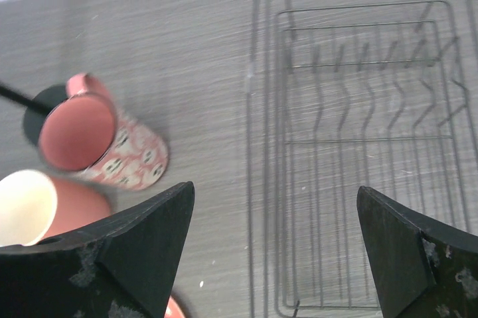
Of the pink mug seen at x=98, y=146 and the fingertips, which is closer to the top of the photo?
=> The pink mug seen at x=98, y=146 is nearer the top of the photo than the fingertips.
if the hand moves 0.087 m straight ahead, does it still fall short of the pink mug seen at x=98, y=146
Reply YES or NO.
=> YES
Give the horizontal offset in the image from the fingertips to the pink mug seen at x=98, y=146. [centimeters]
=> Estimate: 18.8 cm left.
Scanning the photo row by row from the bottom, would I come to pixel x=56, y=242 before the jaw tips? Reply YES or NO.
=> YES.
